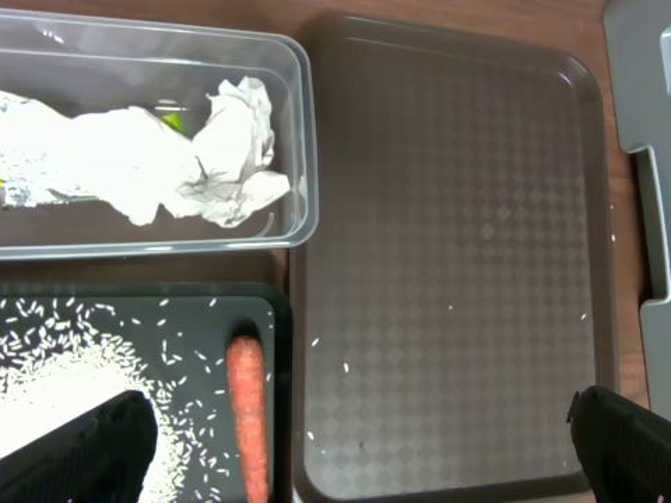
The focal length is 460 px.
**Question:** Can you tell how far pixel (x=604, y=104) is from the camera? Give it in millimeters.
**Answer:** 450

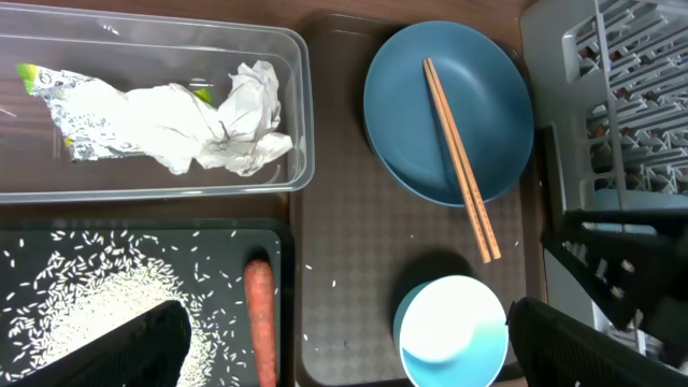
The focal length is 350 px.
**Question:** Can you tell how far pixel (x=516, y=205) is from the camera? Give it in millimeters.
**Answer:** 435

